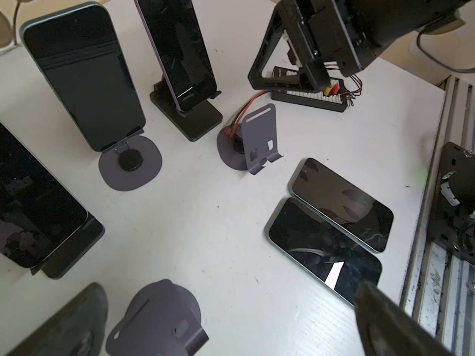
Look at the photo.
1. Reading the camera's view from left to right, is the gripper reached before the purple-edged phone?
no
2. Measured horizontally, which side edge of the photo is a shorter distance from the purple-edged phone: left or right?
left
